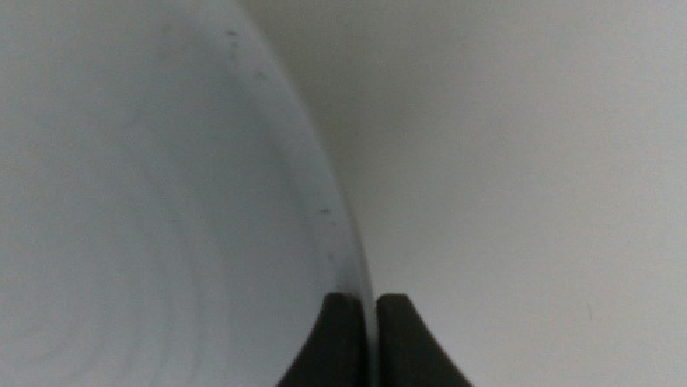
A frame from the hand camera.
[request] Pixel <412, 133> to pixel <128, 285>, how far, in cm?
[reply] Approx. 7.7 cm.
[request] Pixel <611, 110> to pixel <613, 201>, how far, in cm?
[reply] Approx. 2.5 cm.
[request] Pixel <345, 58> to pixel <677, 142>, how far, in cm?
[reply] Approx. 8.7 cm.
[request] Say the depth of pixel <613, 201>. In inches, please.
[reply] Approx. 6.6 in.
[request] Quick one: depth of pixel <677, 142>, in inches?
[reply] Approx. 6.4 in.
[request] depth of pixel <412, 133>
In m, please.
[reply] Approx. 0.160 m.
